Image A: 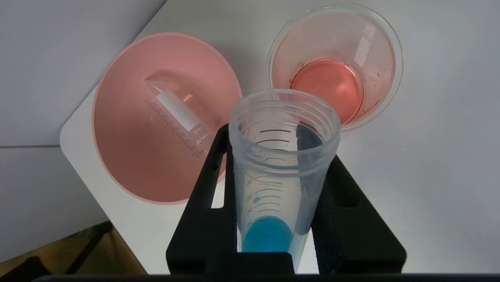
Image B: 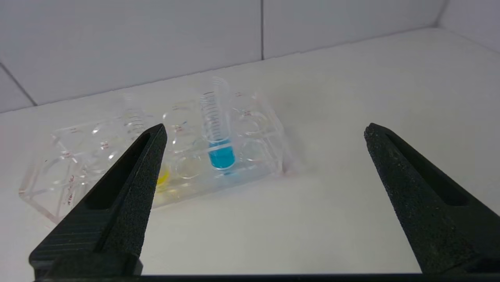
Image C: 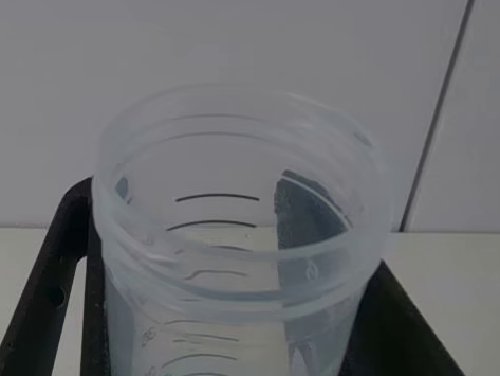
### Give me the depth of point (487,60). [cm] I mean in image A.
Around 22.2 centimeters.

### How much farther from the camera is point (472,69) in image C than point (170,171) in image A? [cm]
8.5 centimeters.

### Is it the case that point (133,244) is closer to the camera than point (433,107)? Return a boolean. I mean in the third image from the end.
False

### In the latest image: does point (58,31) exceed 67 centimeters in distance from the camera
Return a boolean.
False

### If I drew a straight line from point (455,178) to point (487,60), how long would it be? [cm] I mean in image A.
Around 10.7 centimeters.

